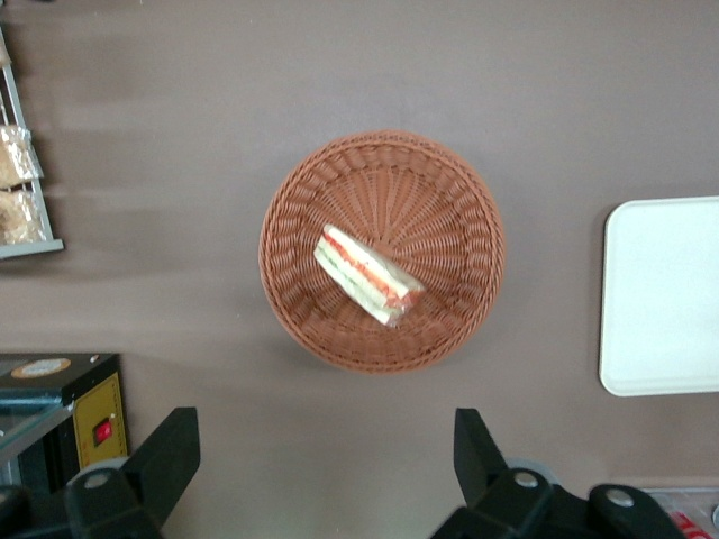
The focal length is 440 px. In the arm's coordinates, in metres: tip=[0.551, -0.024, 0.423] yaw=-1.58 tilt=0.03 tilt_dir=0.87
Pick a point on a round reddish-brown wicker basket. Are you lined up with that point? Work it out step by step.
Round reddish-brown wicker basket: pixel (451, 190)
Where the gripper would land: (356, 279)
Gap right in the image ≈ 0.115 m
Gap up in the image ≈ 0.099 m
Image right, in the arm's axes = (cos(yaw), sin(yaw)) = (cos(-1.58), sin(-1.58)) = (-0.009, -1.000)
Image up, in the arm's axes = (-sin(yaw), cos(yaw)) = (1.000, -0.009)
Move = gap right * image right + gap up * image up = 0.115 * (-0.009, -1.000) + 0.099 * (1.000, -0.009) = (0.098, -0.116) m
New position = tip + move = (0.551, -0.024) + (0.098, -0.116) = (0.649, -0.140) m
Distance to move = sqrt(0.098^2 + (-0.116)^2) = 0.152 m
Lined up (within 0.02 m)? 0.152 >= 0.02, so no
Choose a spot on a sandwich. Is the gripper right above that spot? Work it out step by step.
Sandwich: pixel (367, 275)
Where the gripper would land: (356, 279)
Gap right in the image ≈ 0.013 m
Gap up in the image ≈ 0.005 m
Image right, in the arm's axes = (cos(yaw), sin(yaw)) = (cos(-1.58), sin(-1.58)) = (-0.009, -1.000)
Image up, in the arm's axes = (-sin(yaw), cos(yaw)) = (1.000, -0.009)
Move = gap right * image right + gap up * image up = 0.013 * (-0.009, -1.000) + 0.005 * (1.000, -0.009) = (0.005, -0.013) m
New position = tip + move = (0.551, -0.024) + (0.005, -0.013) = (0.556, -0.037) m
Distance to move = sqrt(0.005^2 + (-0.013)^2) = 0.014 m
Lined up (within 0.02 m)? 0.014 < 0.02, so yes
